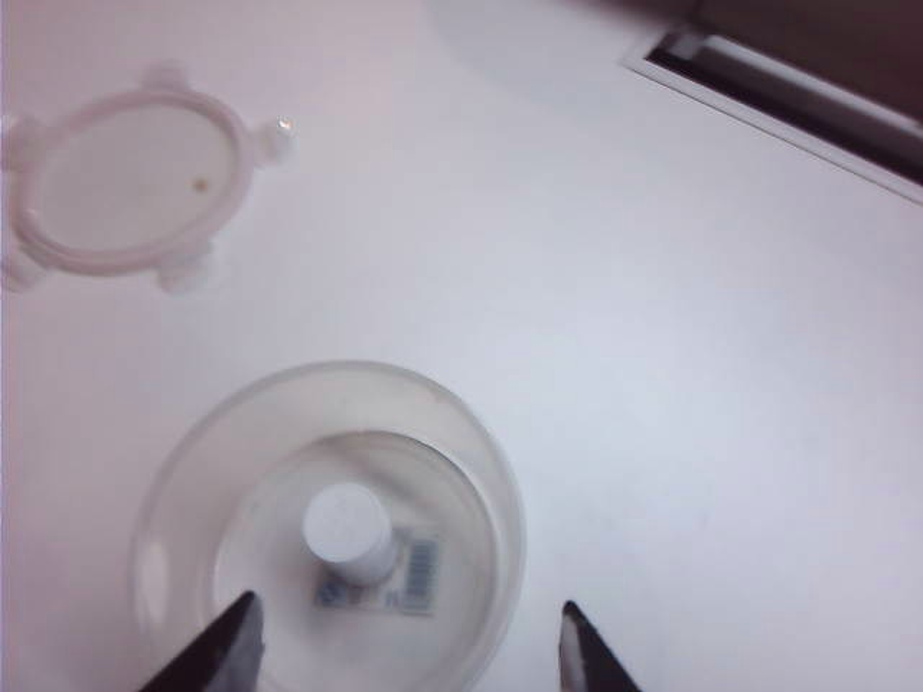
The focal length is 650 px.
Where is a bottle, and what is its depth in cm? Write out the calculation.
Pixel: (352, 526)
Edge pixels: (323, 561), (381, 503)
Apparent span = √((381 - 323)² + (561 - 503)²) = 82 px
True span ≈ 3.1 cm
Depth = focal length · true span / apparent span = 650 · 3.1 / 82 = 24.6 cm
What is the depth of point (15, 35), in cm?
52.2
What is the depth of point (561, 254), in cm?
40.7
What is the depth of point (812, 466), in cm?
34.3
